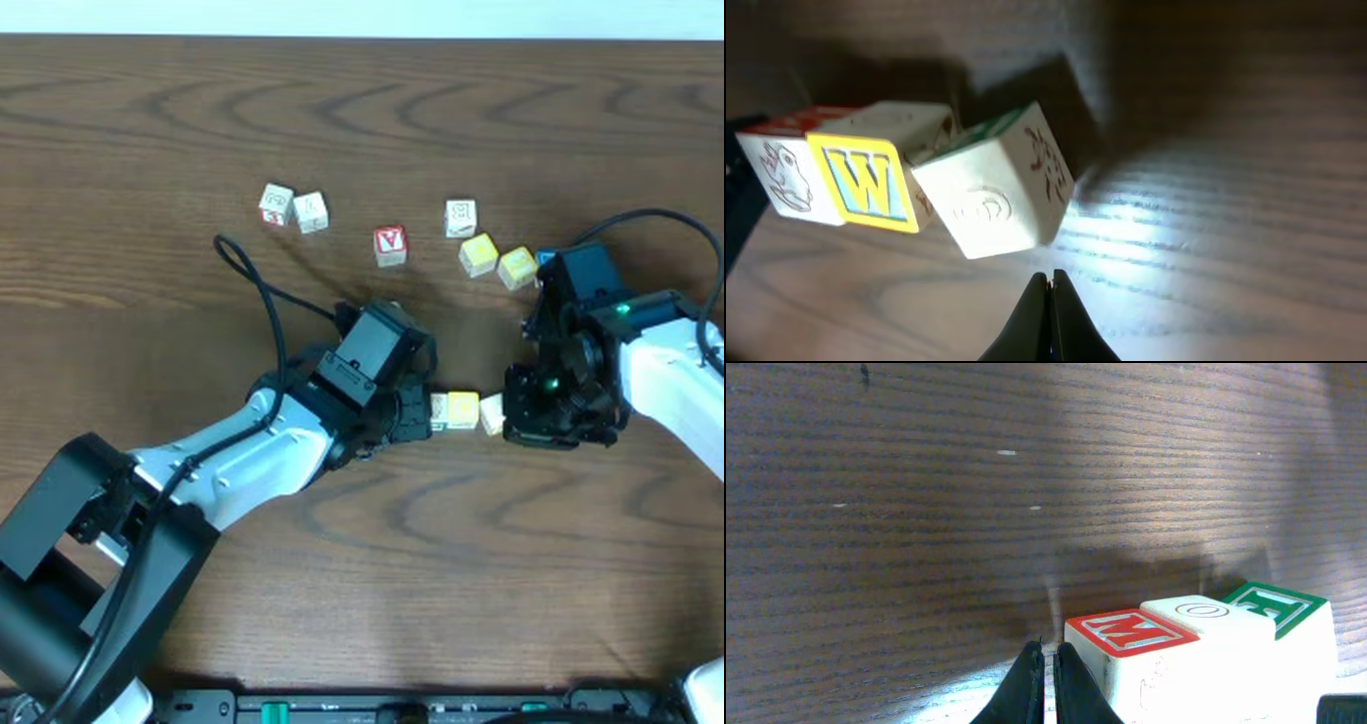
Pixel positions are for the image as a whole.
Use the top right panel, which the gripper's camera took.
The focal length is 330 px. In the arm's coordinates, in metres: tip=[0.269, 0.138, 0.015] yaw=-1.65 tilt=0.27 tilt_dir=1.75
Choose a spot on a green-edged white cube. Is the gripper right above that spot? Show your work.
Green-edged white cube: at (996, 196)
Where the gripper would land: (1063, 239)
Offset right in the image ≈ -0.012 m
Offset up in the image ≈ 0.034 m
Image right, in the arm's axes = (cos(yaw), sin(yaw)) = (cos(-1.65), sin(-1.65)) = (-0.079, -0.997)
Image up, in the arm's axes = (-sin(yaw), cos(yaw)) = (0.997, -0.079)
Move = offset right * image right + offset up * image up = -0.012 * (-0.079, -0.997) + 0.034 * (0.997, -0.079) = (0.035, 0.009) m
Target = tip + move = (0.269, 0.138) + (0.035, 0.009) = (0.304, 0.147) m
Length of the move = sqrt(0.035^2 + 0.009^2) = 0.036 m
Lined up (within 0.02 m)? 0.036 >= 0.02, so no
